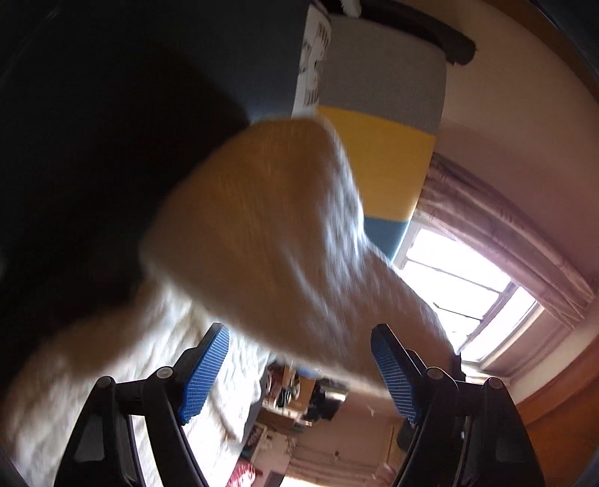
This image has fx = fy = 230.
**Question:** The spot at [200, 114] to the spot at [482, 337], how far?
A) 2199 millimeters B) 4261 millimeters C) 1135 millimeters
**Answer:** A) 2199 millimeters

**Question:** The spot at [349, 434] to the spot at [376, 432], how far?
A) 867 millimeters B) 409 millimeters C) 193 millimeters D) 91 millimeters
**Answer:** B) 409 millimeters

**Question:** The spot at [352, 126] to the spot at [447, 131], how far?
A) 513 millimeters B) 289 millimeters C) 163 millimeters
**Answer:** A) 513 millimeters

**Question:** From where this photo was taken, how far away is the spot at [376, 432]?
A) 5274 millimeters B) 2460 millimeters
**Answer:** B) 2460 millimeters

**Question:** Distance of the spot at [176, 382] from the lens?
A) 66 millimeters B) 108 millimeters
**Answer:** A) 66 millimeters

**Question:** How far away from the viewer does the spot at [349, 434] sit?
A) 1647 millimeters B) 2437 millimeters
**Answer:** B) 2437 millimeters

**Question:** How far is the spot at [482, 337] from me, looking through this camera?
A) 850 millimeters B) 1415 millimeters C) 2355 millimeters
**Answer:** B) 1415 millimeters

